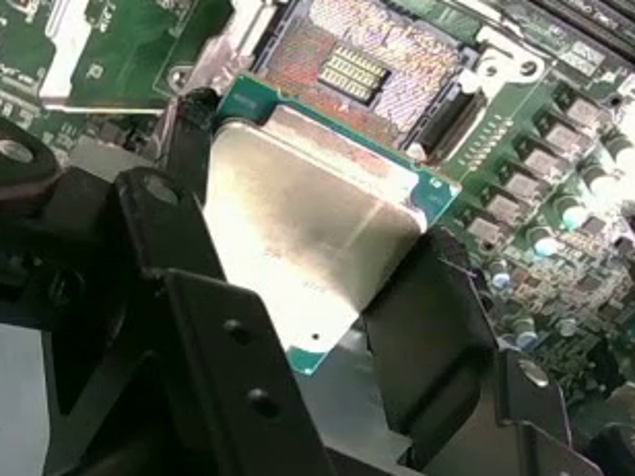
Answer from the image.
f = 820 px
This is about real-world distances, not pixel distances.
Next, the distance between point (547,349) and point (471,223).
~7.6 centimeters.
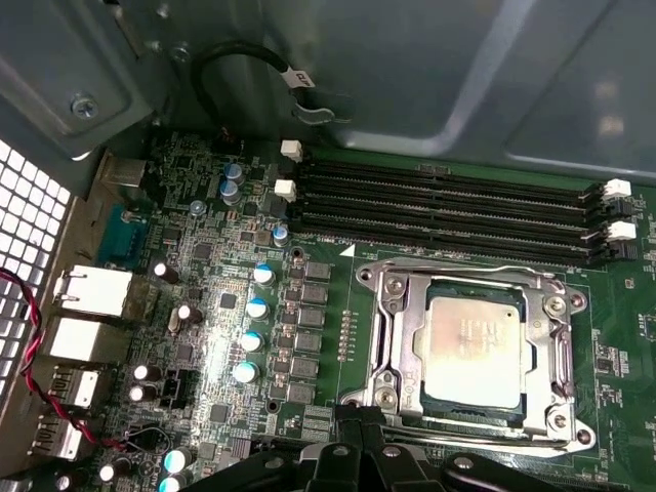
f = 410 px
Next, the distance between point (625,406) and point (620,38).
~14.1 centimeters.
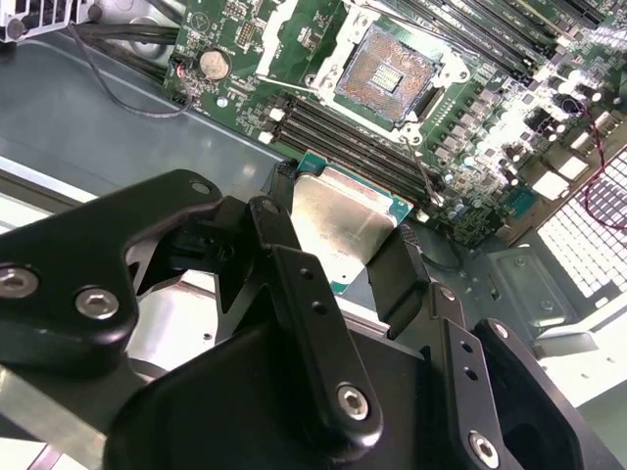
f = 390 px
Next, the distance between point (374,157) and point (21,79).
~24.0 centimeters.
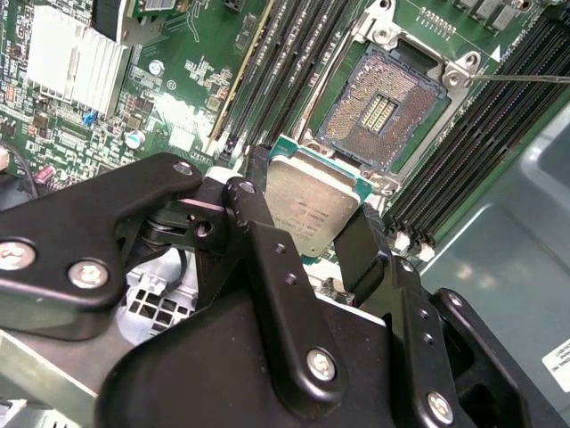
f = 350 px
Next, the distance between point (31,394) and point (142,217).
~4.2 centimeters.
